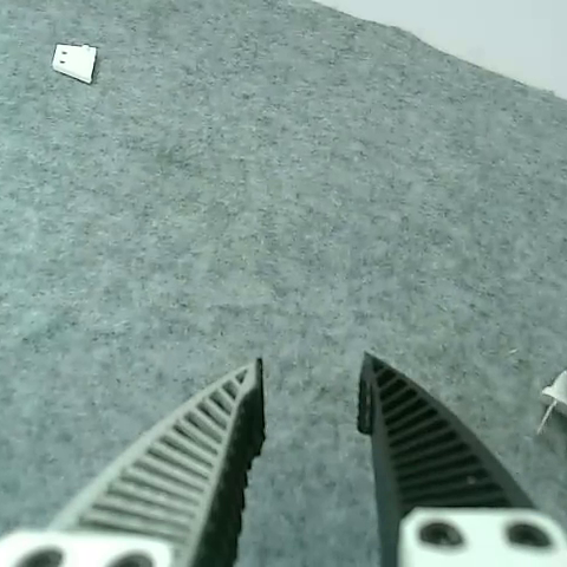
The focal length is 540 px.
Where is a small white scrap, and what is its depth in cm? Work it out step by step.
Pixel: (76, 63)
Edge pixels: (52, 58), (95, 65)
Apparent size = sqrt((95 - 52)^2 + (65 - 58)^2) = 44 px
Physical size: about 1.7 cm
Depth = focal length * physical size / apparent size = 540 * 1.7 / 44 = 20.9 cm
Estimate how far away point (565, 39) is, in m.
0.27
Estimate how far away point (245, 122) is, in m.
0.22
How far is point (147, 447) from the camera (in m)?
0.10
